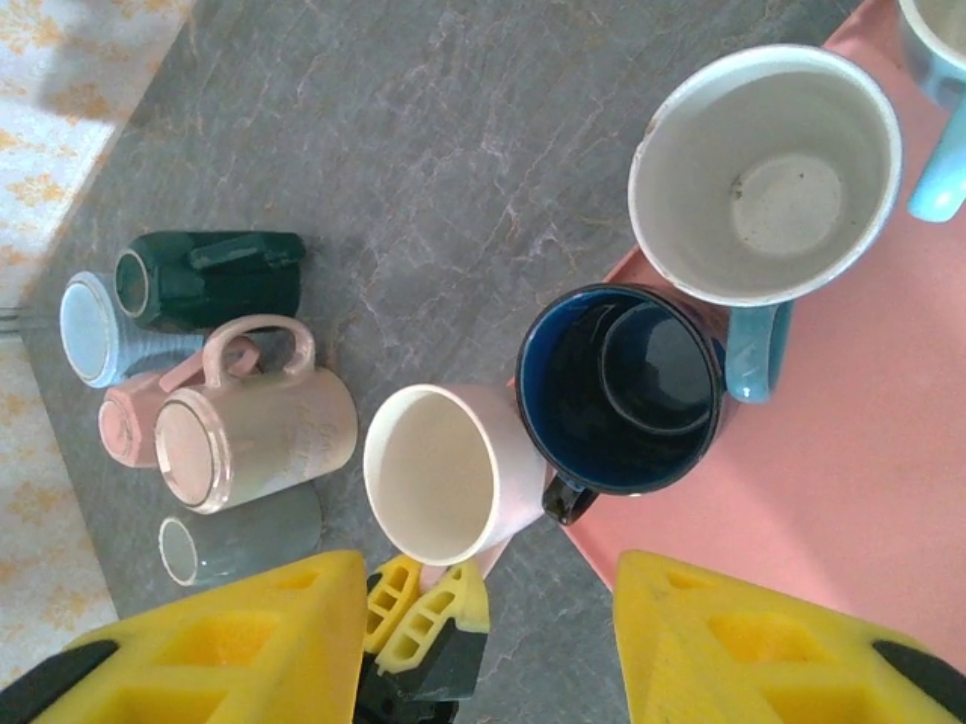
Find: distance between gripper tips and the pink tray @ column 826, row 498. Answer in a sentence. The fingertips are 25.0 centimetres from the pink tray.
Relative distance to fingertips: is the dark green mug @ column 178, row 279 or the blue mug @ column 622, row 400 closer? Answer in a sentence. The blue mug is nearest.
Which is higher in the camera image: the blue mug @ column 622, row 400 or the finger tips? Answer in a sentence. In the camera image, the blue mug @ column 622, row 400 appears higher than the finger tips.
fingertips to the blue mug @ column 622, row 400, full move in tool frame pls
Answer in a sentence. Measured from the fingertips in the gripper's frame, the blue mug @ column 622, row 400 lies 7.0 centimetres right, 8.4 centimetres down and 20.0 centimetres forward.
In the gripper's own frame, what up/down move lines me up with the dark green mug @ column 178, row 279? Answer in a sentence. It's 5.5 centimetres down in the gripper's frame.
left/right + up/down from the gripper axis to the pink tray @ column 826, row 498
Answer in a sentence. Move the gripper 16.2 centimetres right and 11.2 centimetres down.
